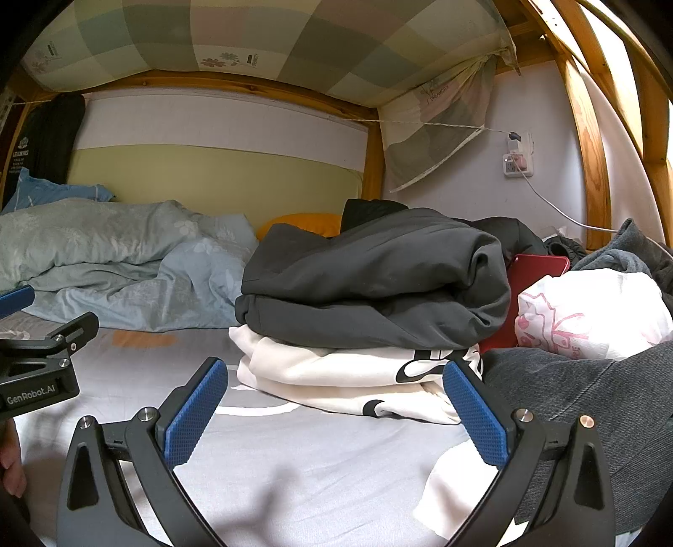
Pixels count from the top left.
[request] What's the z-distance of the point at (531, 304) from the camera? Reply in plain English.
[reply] 8.3 inches, roughly.
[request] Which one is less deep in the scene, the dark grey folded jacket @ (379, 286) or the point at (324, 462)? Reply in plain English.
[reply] Closer: the point at (324, 462)
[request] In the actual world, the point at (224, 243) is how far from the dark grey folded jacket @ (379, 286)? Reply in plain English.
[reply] Roughly 19.1 inches in a straight line.
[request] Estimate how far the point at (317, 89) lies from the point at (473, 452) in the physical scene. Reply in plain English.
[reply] roughly 49.6 inches
